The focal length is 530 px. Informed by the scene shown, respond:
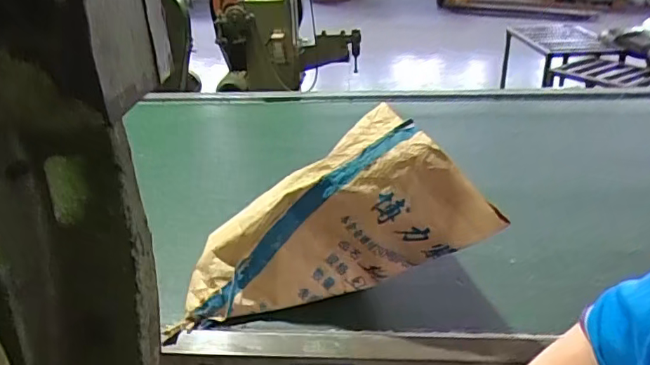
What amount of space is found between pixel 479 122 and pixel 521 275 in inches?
23.47

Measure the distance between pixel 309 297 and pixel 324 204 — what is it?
0.154 metres

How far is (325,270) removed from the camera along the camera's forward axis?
81.5 cm

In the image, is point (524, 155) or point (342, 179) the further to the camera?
point (524, 155)

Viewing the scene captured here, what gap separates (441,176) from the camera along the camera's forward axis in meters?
0.721

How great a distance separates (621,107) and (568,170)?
0.288 meters

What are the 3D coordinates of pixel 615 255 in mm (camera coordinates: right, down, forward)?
(497, 126, 915)

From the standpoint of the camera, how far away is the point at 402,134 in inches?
30.28

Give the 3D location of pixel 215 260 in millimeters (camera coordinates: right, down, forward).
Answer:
(-170, 120, 829)

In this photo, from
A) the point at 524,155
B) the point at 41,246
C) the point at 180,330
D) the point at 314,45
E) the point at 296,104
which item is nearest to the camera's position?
the point at 41,246

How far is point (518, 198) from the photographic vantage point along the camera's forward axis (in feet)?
4.267

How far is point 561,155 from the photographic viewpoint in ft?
4.488

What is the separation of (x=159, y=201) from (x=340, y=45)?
60.61 inches

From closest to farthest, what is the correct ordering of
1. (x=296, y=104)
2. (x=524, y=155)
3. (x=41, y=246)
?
(x=41, y=246)
(x=524, y=155)
(x=296, y=104)

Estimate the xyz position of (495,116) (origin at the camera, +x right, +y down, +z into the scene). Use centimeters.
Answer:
(44.6, -17.3, 139.5)

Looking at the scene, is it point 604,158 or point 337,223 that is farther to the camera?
point 604,158

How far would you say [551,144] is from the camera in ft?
4.502

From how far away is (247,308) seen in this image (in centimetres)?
79.9

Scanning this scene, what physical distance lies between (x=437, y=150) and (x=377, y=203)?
0.364 feet

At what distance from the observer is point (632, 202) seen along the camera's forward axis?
132.8cm

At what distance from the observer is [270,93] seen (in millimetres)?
1652

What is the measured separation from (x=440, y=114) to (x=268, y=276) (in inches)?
31.79

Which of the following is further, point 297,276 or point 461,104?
point 461,104
